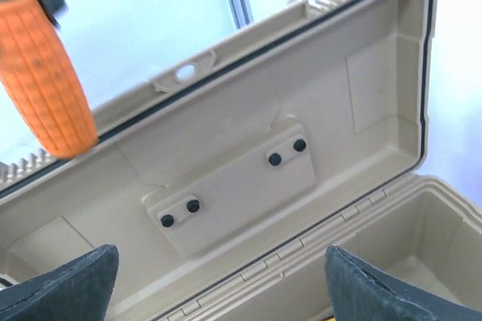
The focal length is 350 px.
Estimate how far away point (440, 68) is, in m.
0.446
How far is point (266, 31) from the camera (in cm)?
25.6
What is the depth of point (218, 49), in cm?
25.0
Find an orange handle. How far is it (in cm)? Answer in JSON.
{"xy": [25, 49], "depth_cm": 12.5}
